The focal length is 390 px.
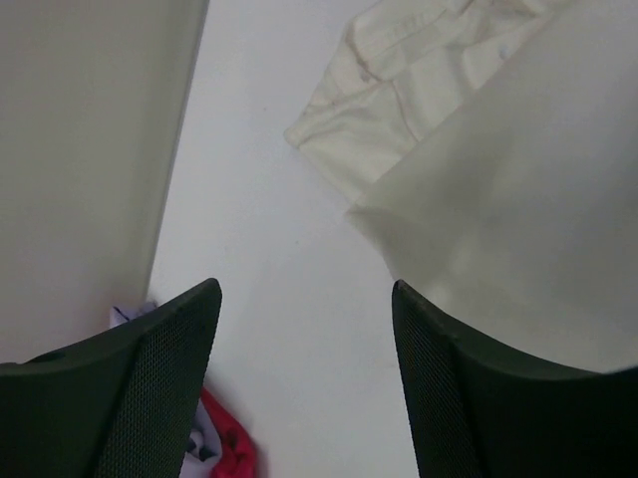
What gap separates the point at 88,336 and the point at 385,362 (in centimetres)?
37.6

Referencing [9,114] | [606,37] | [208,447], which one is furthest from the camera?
[208,447]

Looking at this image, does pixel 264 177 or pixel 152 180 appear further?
pixel 152 180

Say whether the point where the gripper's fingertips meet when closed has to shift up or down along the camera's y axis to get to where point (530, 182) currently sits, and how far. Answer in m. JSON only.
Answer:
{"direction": "up", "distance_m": 0.045}

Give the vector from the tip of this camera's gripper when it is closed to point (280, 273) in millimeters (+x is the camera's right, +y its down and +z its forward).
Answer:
(-24, 7, 154)

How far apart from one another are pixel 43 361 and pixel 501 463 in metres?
0.084

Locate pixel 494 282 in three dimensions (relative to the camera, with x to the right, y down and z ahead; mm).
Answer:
(89, 20, 198)

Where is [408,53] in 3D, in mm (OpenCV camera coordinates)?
(49, -105, 215)

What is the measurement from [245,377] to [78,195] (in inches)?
9.01

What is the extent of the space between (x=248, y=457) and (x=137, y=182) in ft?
0.937

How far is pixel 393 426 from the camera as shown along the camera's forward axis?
9.95 inches

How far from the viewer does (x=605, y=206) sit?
0.534 feet

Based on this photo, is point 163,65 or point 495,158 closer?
point 495,158

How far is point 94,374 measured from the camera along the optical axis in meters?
0.067

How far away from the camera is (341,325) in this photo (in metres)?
0.270

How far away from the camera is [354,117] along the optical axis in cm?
24.3

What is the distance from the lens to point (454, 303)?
0.214m

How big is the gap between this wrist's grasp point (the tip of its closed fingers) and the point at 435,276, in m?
0.100

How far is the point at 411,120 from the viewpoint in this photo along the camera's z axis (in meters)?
0.218

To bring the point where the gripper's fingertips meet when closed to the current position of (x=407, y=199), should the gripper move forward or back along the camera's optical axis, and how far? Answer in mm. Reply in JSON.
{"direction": "forward", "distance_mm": 76}

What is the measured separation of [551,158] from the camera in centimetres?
17.5

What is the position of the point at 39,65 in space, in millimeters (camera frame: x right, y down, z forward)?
(-209, -133, 289)

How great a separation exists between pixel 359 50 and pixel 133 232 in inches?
12.43

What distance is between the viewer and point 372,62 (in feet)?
0.756

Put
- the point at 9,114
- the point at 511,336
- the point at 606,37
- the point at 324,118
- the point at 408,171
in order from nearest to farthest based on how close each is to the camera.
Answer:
the point at 606,37 → the point at 511,336 → the point at 408,171 → the point at 324,118 → the point at 9,114

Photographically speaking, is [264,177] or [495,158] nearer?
[495,158]

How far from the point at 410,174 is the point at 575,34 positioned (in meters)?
0.096
